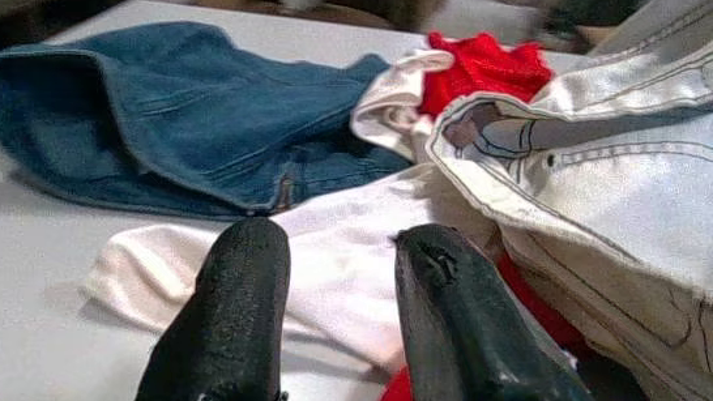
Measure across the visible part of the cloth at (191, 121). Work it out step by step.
Real size ≈ 26.7 cm
Edge pixels: (4, 147), (356, 99)
Apparent size = sqrt((356 - 4)^2 + (147 - 99)^2) = 355 px
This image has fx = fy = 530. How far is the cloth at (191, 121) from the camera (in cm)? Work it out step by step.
Distance from the camera = focal length * real size / apparent size = 530 * 26.7 / 355 = 39.9 cm
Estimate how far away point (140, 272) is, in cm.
28.6
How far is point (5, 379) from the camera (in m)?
0.258
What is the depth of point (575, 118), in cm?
25.8
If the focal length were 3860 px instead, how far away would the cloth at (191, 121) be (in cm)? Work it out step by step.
Distance from the camera = focal length * real size / apparent size = 3860 * 26.7 / 355 = 290.3 cm
